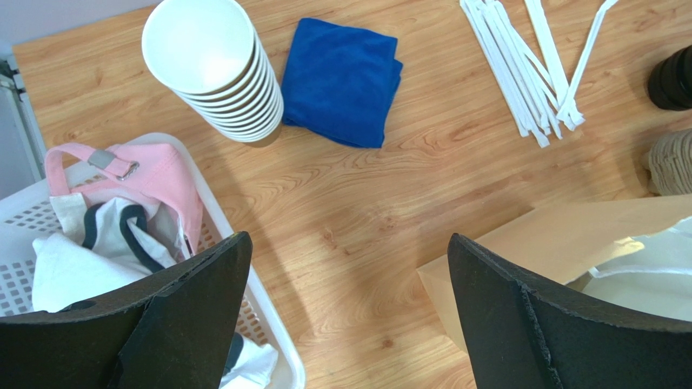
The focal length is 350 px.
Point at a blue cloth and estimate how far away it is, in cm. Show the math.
Location: (342, 74)
Endpoints: (325, 137), (355, 27)
Size in the image = √((355 − 325)² + (137 − 27)²) = 114 px
Real size ≈ 16.8 cm
Distance from the camera = focal length × real size ÷ size in the image = 350 × 16.8 ÷ 114 = 51.6 cm
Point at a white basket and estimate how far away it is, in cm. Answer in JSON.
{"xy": [27, 215], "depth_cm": 39.6}
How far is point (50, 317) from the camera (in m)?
0.061
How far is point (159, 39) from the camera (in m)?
0.275
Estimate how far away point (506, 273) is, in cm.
9.8
